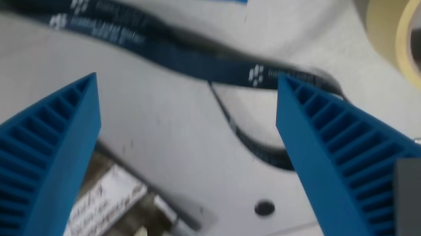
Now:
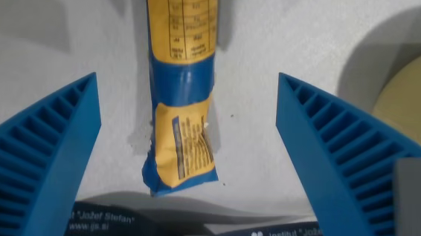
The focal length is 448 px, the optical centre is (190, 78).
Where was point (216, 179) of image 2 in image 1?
[245, 2]
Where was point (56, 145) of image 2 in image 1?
on the gripper
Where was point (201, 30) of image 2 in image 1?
out of view
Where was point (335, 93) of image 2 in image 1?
out of view
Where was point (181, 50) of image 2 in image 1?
out of view
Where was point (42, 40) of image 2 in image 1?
out of view
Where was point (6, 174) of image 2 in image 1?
on the gripper
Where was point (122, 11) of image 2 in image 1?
out of view
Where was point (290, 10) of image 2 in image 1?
out of view
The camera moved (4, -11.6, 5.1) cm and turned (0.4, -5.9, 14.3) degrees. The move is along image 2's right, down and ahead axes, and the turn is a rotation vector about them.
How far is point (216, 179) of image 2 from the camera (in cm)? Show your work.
In image 1: (245, 2)
Lens distortion: small
With the camera's turn undone = (245, 2) rotated by (-0.4, 5.9, -14.3) degrees = (271, -13)
Shift in y = -13 - 179 = -192 px
Pixels from centre = -13 - 78 = -91 px
Depth = (focal length * move down - pixels from centre * move ahead) / shift = (448 * (-11.6) - (-91) * 5.1) / (-192) = (-5196.8 - (-464.1)) / (-192) = -4732.7 / (-192) = 24.6 cm
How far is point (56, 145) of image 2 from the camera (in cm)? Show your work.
In image 1: it moves with the camera, so can't triangulate
Estimated depth: about 11.6 cm
